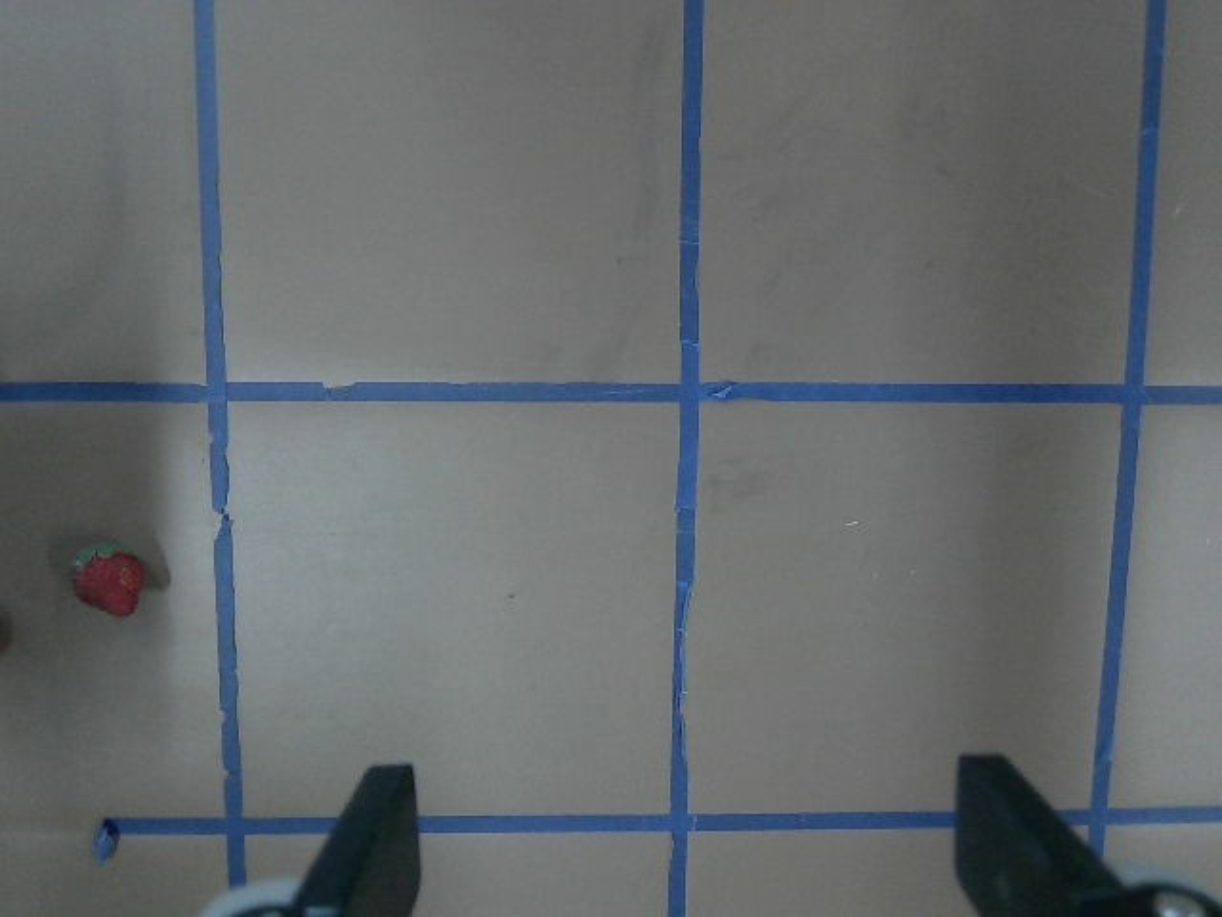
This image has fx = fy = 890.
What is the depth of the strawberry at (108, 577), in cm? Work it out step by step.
Actual span ≈ 3.3 cm
Edge pixels: (75, 564), (140, 591)
Span in the image = √((140 − 75)² + (591 − 564)²) = 70 px
Depth = focal length × actual span ÷ span in the image = 890 × 3.3 ÷ 70 = 42.0 cm
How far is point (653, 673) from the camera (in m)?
0.48
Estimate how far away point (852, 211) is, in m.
0.45
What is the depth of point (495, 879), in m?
0.49
